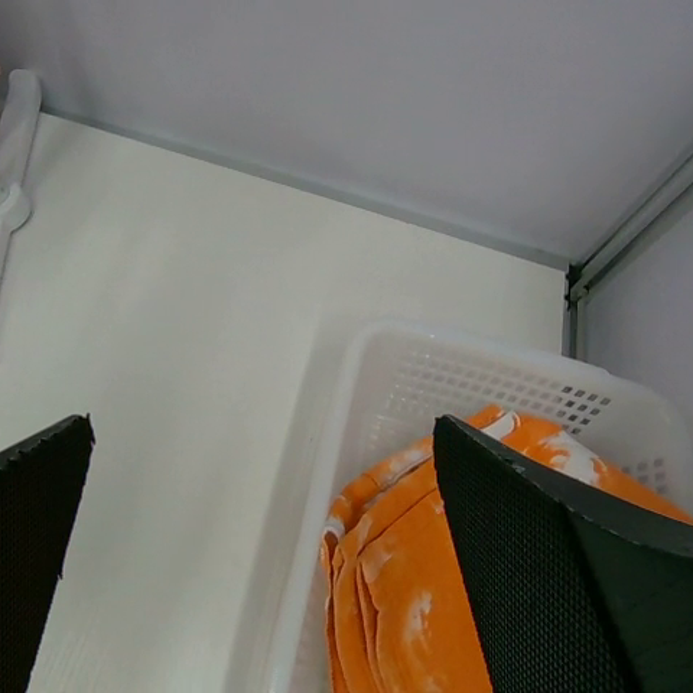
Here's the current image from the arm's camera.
<question>To get the orange white-printed trousers at pixel (446, 578) to the white basket at pixel (490, 361), which way does it have to go in the frame: down or up?</question>
<answer>up</answer>
<question>Relative to the white basket at pixel (490, 361), is the gripper positioned on the left or the right in this image?</question>
<answer>left</answer>
<question>To open up space between the gripper and the orange white-printed trousers at pixel (446, 578), which way should the gripper move sideways?</question>
<answer>left</answer>
